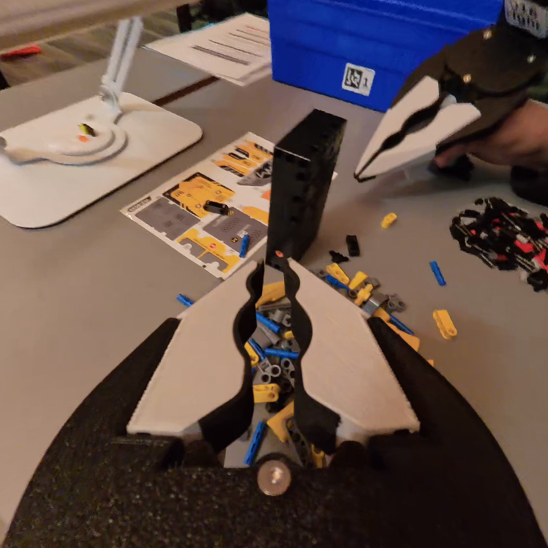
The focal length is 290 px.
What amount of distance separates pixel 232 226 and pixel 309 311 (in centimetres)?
19.5

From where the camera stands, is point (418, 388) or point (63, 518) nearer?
point (63, 518)

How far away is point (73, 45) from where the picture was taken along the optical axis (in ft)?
7.66

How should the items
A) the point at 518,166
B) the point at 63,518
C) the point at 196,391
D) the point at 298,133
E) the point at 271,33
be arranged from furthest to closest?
the point at 271,33 > the point at 518,166 > the point at 298,133 > the point at 196,391 > the point at 63,518

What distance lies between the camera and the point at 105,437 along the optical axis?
0.196 feet

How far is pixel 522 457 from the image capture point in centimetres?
17.1

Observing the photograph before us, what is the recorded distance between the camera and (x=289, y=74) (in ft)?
1.51

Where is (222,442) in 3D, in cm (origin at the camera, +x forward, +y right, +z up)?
(6.9, -1.3, -4.1)

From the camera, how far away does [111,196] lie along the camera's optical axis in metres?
0.29

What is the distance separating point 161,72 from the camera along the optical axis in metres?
0.47

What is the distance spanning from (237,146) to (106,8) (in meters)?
0.17

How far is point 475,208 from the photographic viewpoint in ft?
1.03

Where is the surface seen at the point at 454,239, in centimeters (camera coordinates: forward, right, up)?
(28.5, 17.6, 3.2)

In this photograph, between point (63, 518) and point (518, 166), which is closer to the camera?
point (63, 518)

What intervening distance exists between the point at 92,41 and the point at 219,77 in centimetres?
277.9

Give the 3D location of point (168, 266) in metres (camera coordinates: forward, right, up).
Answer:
(0.244, -0.087, 0.005)

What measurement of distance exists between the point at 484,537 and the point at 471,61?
33.2cm

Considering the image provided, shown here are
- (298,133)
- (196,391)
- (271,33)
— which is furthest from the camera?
(271,33)

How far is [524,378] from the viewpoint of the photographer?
202 millimetres

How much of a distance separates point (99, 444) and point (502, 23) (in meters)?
0.38

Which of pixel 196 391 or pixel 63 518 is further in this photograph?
pixel 196 391

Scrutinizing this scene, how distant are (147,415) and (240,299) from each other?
4.8 centimetres

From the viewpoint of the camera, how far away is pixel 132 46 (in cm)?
30.4
